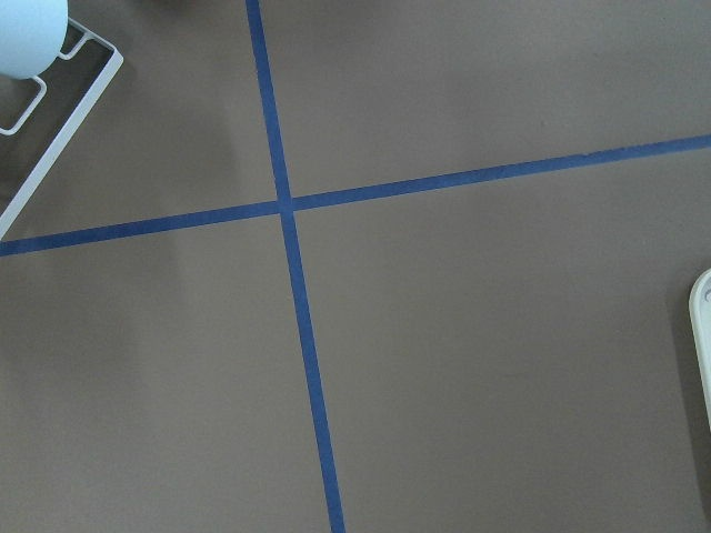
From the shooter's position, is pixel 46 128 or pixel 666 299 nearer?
pixel 46 128

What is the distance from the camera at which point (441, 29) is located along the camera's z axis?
1.295 ft

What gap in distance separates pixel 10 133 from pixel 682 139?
1.625 feet

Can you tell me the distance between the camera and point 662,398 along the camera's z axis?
0.39 m

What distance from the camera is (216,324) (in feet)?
1.21

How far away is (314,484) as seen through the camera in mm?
368

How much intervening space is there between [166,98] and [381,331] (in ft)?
0.76

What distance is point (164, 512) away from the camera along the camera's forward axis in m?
0.36

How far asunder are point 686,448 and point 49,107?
0.53m

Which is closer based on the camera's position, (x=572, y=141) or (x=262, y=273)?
(x=262, y=273)

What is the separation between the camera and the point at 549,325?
38.8 centimetres

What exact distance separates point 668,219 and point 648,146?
0.195 ft

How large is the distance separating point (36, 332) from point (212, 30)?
0.822 ft

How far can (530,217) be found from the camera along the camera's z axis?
0.39 m

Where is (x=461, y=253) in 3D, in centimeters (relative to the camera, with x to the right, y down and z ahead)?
(7.9, -1.2, 38.6)

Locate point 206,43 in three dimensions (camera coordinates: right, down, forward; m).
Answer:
(-0.110, -0.166, 0.380)

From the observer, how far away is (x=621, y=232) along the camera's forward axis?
0.40 metres

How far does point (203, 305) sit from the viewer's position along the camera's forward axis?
1.210 feet

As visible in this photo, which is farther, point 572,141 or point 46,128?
point 572,141

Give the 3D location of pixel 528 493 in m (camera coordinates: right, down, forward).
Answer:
(0.127, 0.165, 0.379)

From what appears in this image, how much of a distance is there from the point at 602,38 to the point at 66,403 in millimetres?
484
